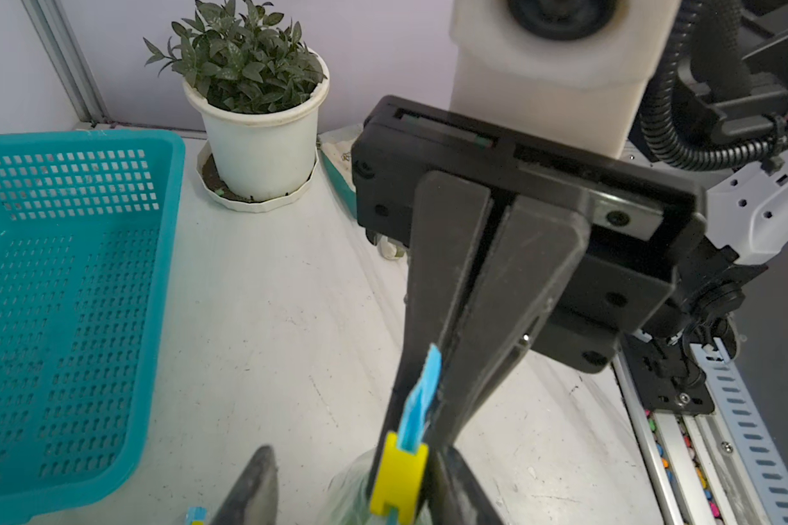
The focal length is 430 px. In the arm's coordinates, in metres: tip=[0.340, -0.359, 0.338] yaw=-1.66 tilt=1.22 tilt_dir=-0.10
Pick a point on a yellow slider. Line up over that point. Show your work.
Yellow slider: pixel (399, 480)
Spot straight below the gripper: (364, 470)
Gap right in the picture ≈ 0.007 m
Gap up in the picture ≈ -0.002 m
Picture right, in the arm's axes = (cos(yaw), sin(yaw)) = (cos(-1.66), sin(-1.66)) = (-0.089, -0.996)
Picture up, in the arm's axes = (-sin(yaw), cos(yaw)) = (0.996, -0.089)
Move = gap right * picture right + gap up * picture up = 0.007 * (-0.089, -0.996) + (-0.002) * (0.996, -0.089) = (-0.003, -0.007) m
New position = tip + move = (0.340, -0.359) + (-0.003, -0.007) = (0.337, -0.366) m
Distance to move = sqrt((-0.003)^2 + (-0.007)^2) = 0.008 m
Already lined up (within 0.02 m)? 0.008 < 0.02, so yes
